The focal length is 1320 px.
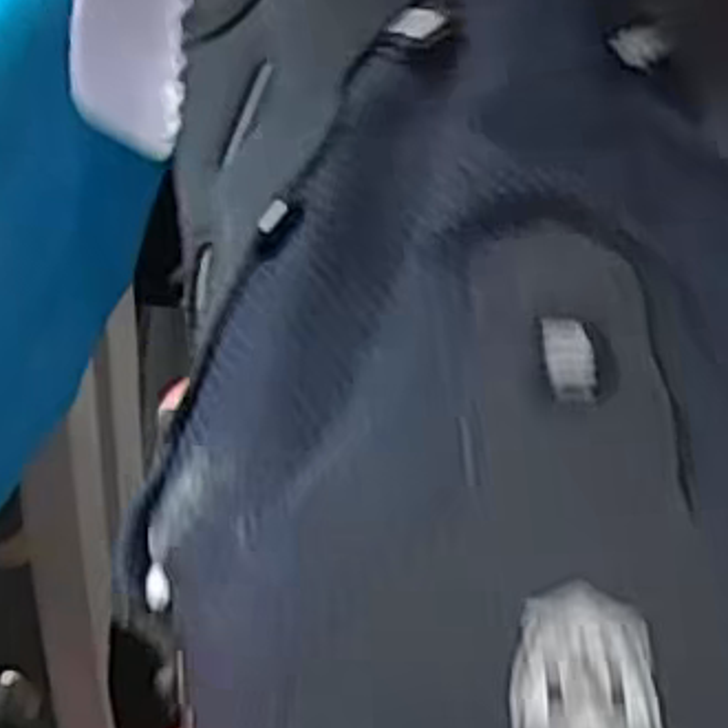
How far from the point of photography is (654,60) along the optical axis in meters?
0.226

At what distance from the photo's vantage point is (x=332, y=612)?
16.3 cm

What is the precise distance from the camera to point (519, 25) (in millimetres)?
222

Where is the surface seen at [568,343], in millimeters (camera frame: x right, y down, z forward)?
(28, -3, 184)

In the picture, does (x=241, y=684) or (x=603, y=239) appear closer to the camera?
(x=241, y=684)

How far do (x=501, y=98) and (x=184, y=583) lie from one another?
9.7cm

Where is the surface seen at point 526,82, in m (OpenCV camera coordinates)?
(0.027, -0.047, 0.219)

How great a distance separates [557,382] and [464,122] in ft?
0.184

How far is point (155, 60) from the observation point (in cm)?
28.0

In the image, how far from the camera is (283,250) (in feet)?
0.680

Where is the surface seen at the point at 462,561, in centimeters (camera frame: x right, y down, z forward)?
(1.2, 2.5, 16.5)

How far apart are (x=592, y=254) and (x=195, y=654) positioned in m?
0.085

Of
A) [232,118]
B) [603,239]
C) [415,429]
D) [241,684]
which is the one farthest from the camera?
[232,118]

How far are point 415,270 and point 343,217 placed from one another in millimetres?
16

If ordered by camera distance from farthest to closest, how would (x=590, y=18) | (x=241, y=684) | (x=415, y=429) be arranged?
(x=590, y=18) > (x=415, y=429) > (x=241, y=684)

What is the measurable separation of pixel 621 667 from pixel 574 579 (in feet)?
0.039

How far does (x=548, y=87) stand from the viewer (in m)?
0.221

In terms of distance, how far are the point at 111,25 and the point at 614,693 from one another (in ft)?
0.603

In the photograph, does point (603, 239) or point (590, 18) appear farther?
point (590, 18)

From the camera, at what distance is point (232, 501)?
0.181 m

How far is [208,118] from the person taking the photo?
0.260m

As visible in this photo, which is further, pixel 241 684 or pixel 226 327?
pixel 226 327

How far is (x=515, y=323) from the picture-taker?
7.47 inches
